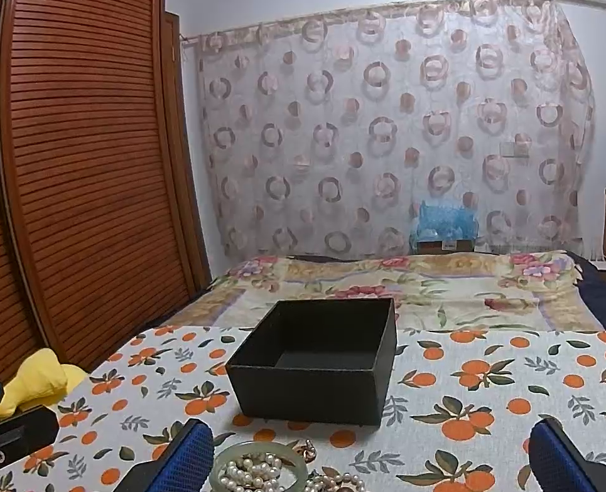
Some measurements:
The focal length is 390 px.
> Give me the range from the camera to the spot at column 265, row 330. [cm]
38.6 cm, roughly.
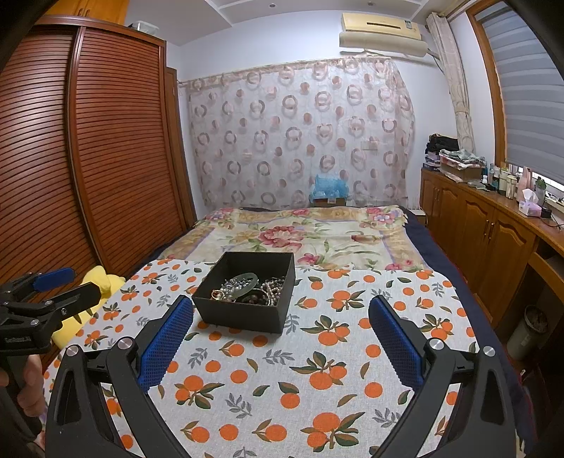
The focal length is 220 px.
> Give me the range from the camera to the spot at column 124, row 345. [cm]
6.1 cm, roughly.
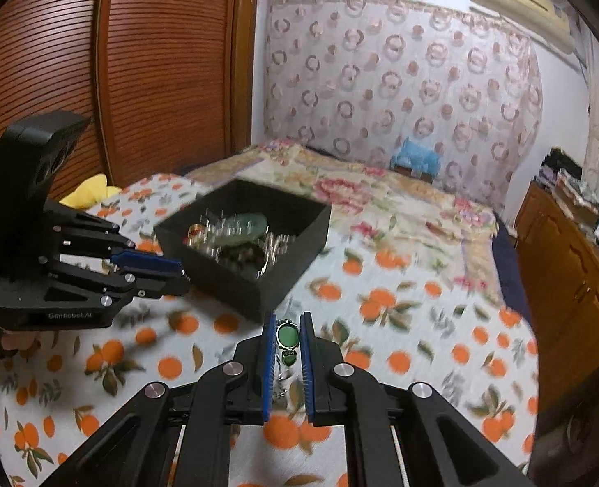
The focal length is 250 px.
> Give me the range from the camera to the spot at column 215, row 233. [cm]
24.4 cm, roughly.
